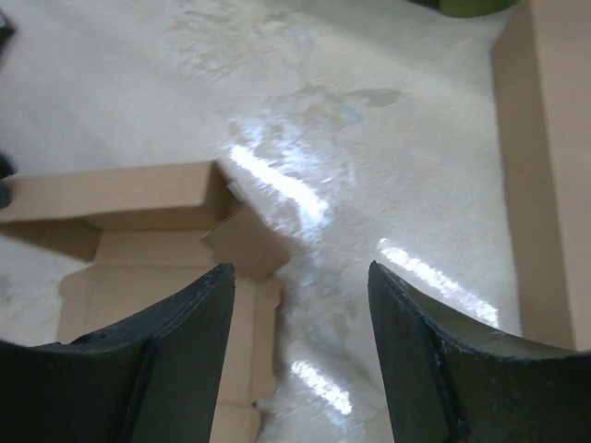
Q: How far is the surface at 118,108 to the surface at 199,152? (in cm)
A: 8.2 cm
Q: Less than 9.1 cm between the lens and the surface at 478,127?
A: no
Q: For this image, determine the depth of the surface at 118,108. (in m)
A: 0.276 m
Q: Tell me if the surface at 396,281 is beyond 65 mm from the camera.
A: yes
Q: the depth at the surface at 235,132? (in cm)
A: 25.1 cm
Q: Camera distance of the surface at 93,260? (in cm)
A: 25.6 cm
